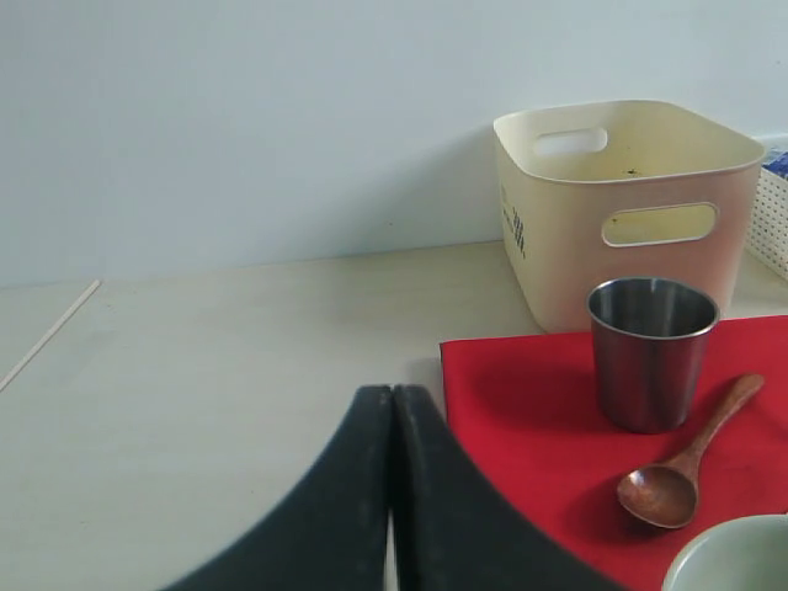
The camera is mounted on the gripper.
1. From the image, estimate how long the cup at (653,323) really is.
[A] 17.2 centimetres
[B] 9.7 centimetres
[B] 9.7 centimetres
